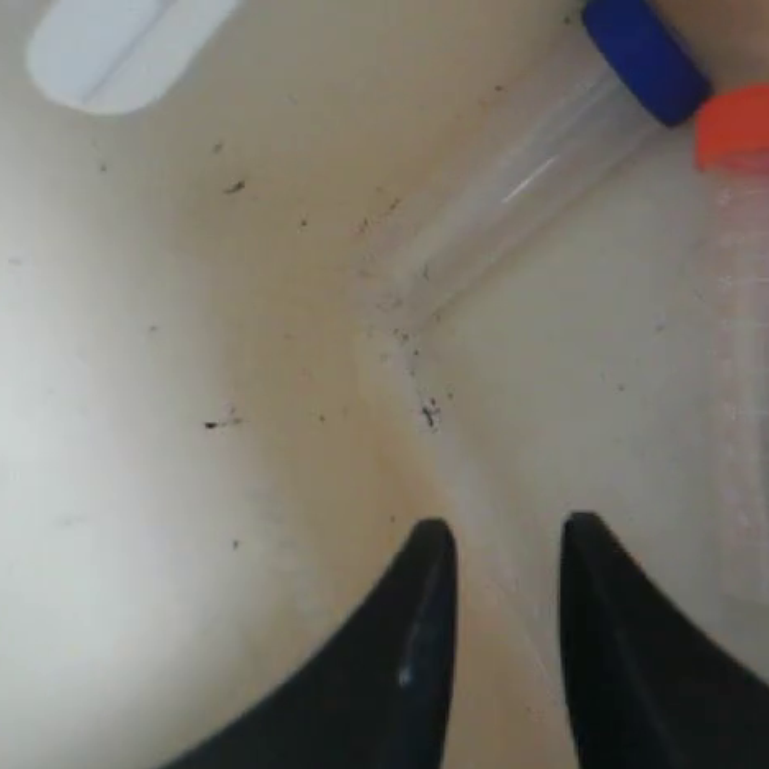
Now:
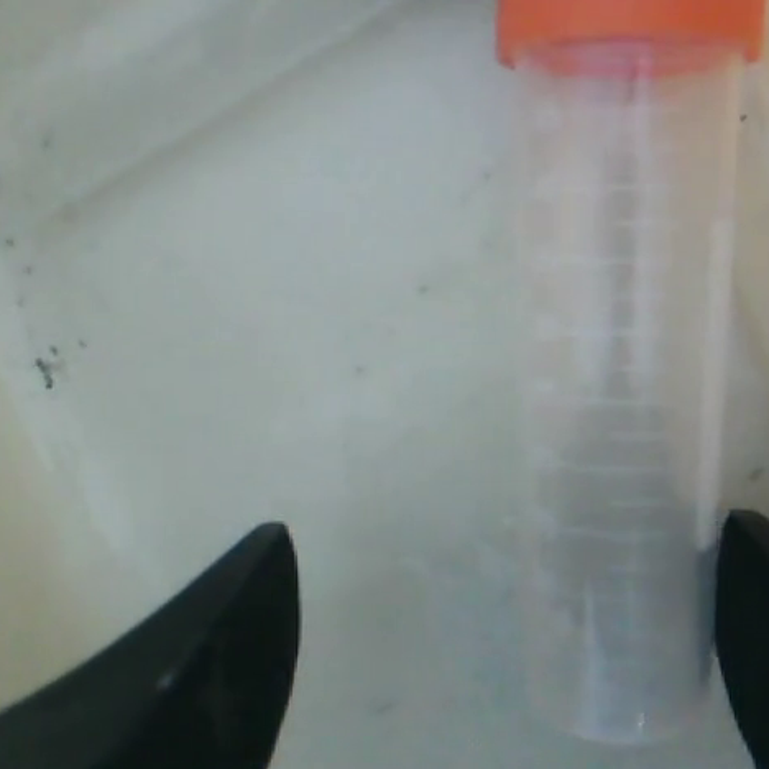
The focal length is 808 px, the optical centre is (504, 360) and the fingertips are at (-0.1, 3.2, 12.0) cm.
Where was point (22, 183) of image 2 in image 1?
[411, 300]
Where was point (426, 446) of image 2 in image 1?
[670, 433]
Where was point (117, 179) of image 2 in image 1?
[466, 289]
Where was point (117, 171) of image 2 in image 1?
[466, 284]
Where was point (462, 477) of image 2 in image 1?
[697, 451]
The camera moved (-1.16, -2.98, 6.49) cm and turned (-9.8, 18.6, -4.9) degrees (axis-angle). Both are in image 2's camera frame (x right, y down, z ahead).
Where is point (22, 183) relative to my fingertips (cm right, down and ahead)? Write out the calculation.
Same point in image 1: (411, 300)
Lens distortion: small
Without the rotation = (411, 300) rotated by (9.8, -18.6, 4.9) degrees = (129, 122)
Parallax in x = 129 - 22 = 107 px
Pixels from centre = 129 - 504 = -375 px
Depth = (focal length × move right - pixels from centre × move ahead) / parallax = (808 × (-1.16) - (-375) × 6.49) / 107 = (-937.28 - (-2433.75)) / 107 = 1496.47 / 107 = 14.0 cm
Right of the camera = (x - centre x) × depth / focal length = (22 - 504) × 14.0 / 808 = -8.4 cm
Down from the camera = (y - centre y) × depth / focal length = (183 - 360) × 14.0 / 808 = -3.1 cm
Offset = (right, down, depth) - fingertips = (-8.4, -3.1, 14.0) - (-0.1, 3.2, 12.0) = (-8.3, -6.3, 2.0) cm
If I closed now, would that point be between the fingertips? no
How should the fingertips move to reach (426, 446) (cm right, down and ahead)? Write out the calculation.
Same point in image 1: (670, 433)
Lens distortion: small
Without the rotation = (670, 433) rotated by (9.8, -18.6, 4.9) degrees = (404, 296)
Parallax in y = 296 - 446 = -150 px
Pixels from centre = 296 - 360 = -64 px
Depth = (focal length × move down - pixels from centre × move ahead) / parallax = (808 × (-2.98) - (-64) × 6.49) / (-150) = (-2407.84 - (-415.36)) / (-150) = -1992.48 / (-150) = 13.3 cm
Right of the camera = (x - centre x) × depth / focal length = (426 - 504) × 13.3 / 808 = -1.3 cm
Down from the camera = (y - centre y) × depth / focal length = (446 - 360) × 13.3 / 808 = 1.4 cm
Offset = (right, down, depth) - fingertips = (-1.3, 1.4, 13.3) - (-0.1, 3.2, 12.0) = (-1.2, -1.8, 1.3) cm
If I closed now, would that point be between the fingertips? no
